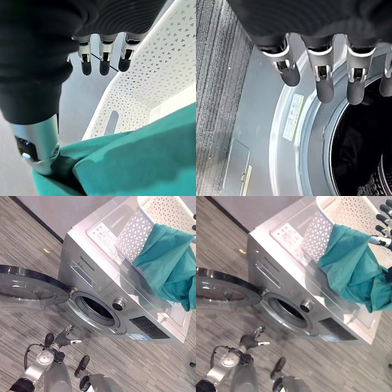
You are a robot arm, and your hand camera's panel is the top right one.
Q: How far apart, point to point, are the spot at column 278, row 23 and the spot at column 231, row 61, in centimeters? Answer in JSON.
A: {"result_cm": 46.6}
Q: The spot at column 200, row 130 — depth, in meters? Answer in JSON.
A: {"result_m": 0.524}
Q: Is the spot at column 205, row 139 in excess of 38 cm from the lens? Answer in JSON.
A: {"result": true}
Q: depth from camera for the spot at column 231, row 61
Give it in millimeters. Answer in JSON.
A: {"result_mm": 532}
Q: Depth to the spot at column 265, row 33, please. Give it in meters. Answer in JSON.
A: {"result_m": 0.095}
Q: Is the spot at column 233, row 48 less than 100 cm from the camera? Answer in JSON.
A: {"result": true}
